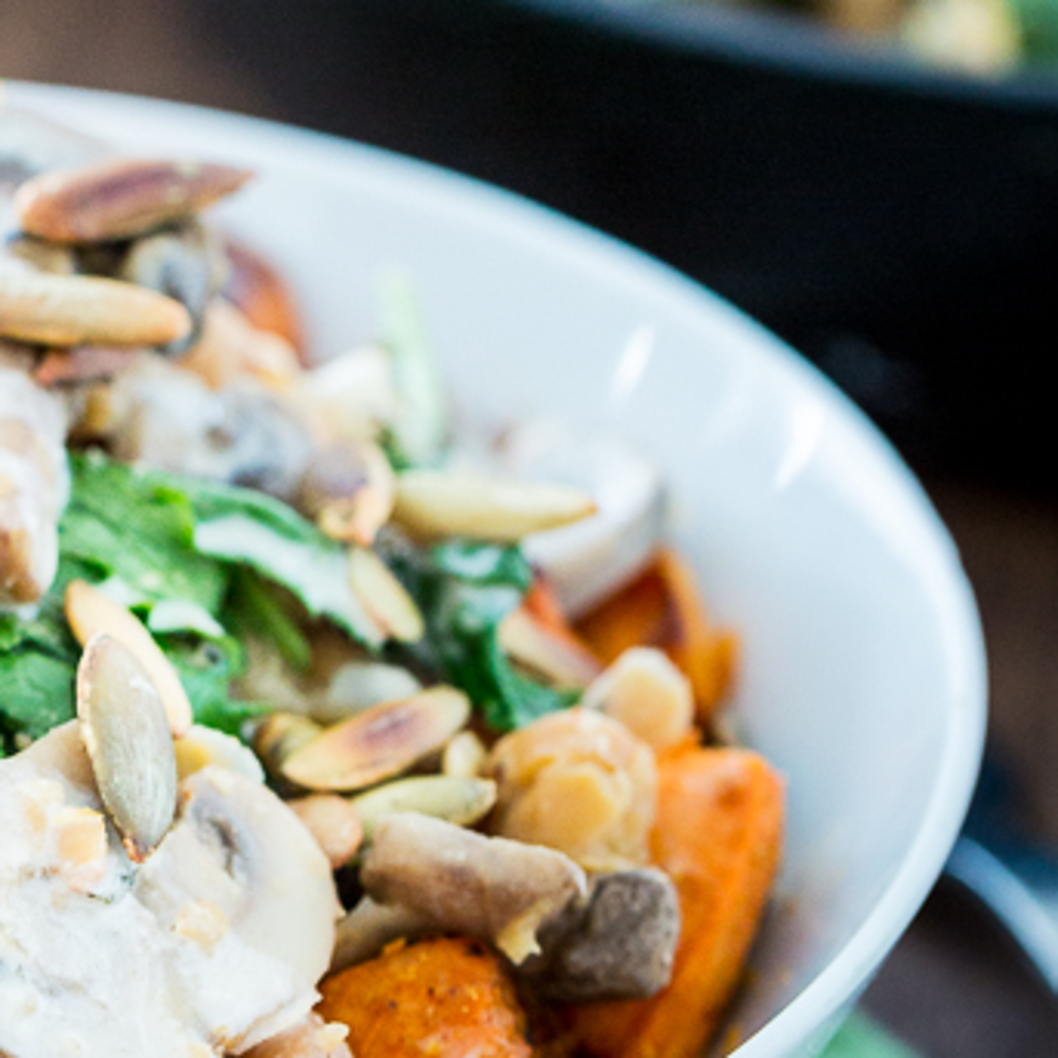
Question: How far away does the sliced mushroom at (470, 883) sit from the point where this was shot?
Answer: 36.6 centimeters

